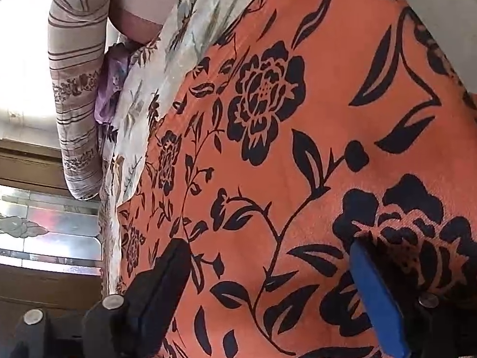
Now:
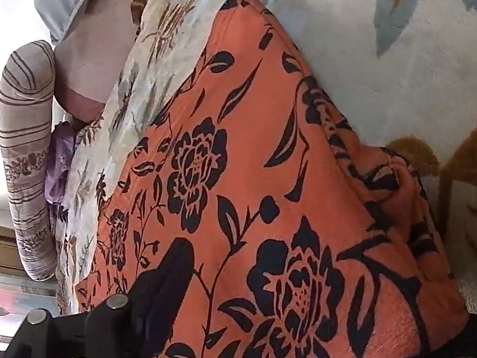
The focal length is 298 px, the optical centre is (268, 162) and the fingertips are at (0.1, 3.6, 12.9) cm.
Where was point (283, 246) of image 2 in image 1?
[372, 199]
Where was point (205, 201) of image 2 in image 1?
[275, 133]
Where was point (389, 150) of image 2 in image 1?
out of view
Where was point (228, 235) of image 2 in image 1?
[308, 176]
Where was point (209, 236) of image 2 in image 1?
[280, 173]
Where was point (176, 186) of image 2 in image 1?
[238, 111]
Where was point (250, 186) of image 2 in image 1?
[333, 126]
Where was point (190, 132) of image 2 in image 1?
[260, 55]
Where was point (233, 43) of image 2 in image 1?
out of view
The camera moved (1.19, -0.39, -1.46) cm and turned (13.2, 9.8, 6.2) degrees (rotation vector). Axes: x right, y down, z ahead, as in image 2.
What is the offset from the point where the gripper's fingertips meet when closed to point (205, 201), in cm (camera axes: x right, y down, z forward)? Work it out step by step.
Match in image 1: (275, 133)
Lens distortion: too large to triangulate
Estimated depth ≈ 16.8 cm
Right of the camera = (x - centre x) × depth / focal length = (205 - 268) × 16.8 / 298 = -3.6 cm
Down from the camera = (y - centre y) × depth / focal length = (201 - 162) × 16.8 / 298 = 2.2 cm
From the fingertips = (right, down, depth) - fingertips = (-3.6, 2.2, 16.8) - (0.1, 3.6, 12.9) = (-3.7, -1.4, 3.9) cm
Is that point where the fingertips would close? no
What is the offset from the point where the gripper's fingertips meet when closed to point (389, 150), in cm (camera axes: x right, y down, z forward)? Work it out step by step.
Match in image 1: out of view, so can't triangulate
Estimated depth ≈ 11.0 cm
Right of the camera ≈ 4.8 cm
Down from the camera ≈ -0.5 cm
From the fingertips = (right, down, depth) - fingertips = (4.8, -0.5, 11.0) - (0.1, 3.6, 12.9) = (4.7, -4.1, -1.9) cm
Is that point where the fingertips would close? no
